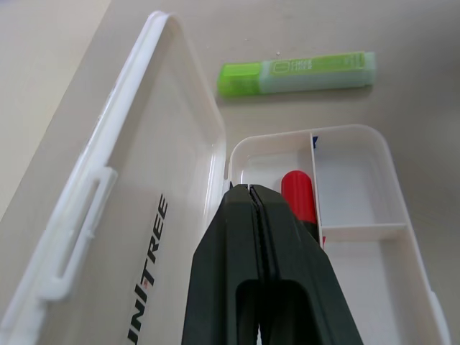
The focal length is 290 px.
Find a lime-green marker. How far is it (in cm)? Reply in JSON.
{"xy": [352, 70], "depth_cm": 19.6}
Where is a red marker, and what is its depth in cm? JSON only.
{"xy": [296, 182], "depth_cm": 16.0}
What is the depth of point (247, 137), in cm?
20.2
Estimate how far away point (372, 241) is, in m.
0.138
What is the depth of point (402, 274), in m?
0.125
